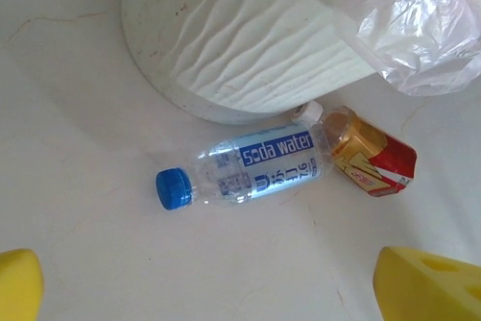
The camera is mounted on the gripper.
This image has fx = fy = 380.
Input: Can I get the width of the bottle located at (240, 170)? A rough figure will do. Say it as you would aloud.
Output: Five centimetres
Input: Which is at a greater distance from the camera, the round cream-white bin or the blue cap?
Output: The blue cap
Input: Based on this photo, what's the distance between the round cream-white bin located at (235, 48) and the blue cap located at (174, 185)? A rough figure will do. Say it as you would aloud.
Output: Twelve centimetres
